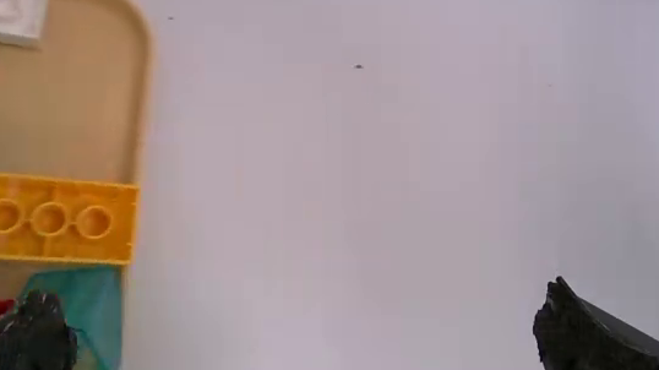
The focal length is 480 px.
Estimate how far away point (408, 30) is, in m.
0.307
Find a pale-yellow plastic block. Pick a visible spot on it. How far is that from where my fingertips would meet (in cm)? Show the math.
Where the fingertips would meet: pixel (295, 320), depth ≈ 9.5 cm
Pale-yellow plastic block: pixel (9, 216), depth ≈ 18.0 cm
Ahead = object depth - fingertip depth = 18.0 - 9.5 = 8.5 cm
Right of the fingertips ≈ -10.8 cm
Down from the fingertips ≈ -0.8 cm
Distance = √(ahead² + right² + down²) = √(8.5² + (-10.8)² + (-0.8)²) = 13.8 cm
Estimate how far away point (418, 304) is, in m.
0.250
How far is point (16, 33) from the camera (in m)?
0.211
